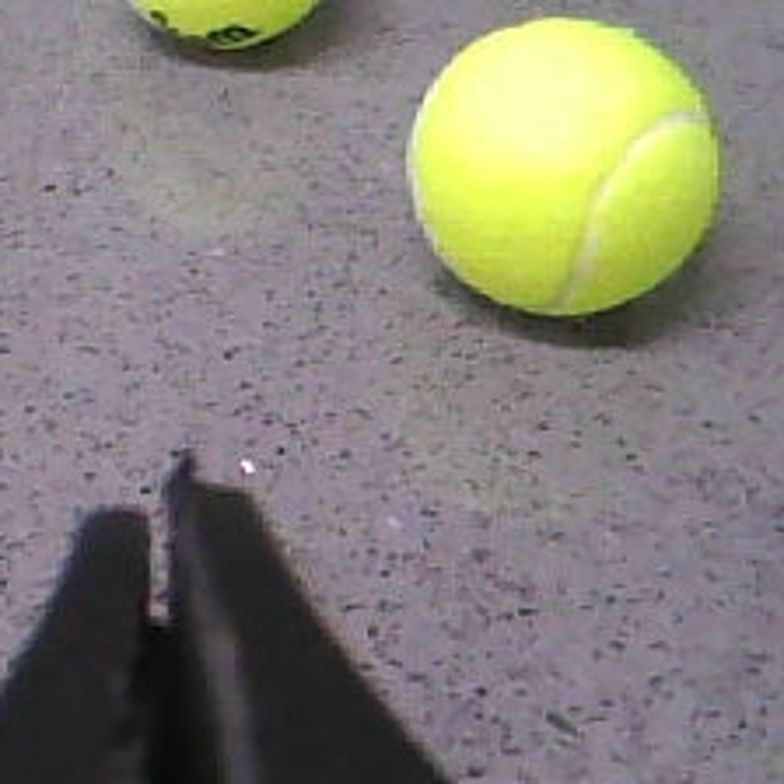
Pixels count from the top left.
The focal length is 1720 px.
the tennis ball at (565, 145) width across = 6 centimetres
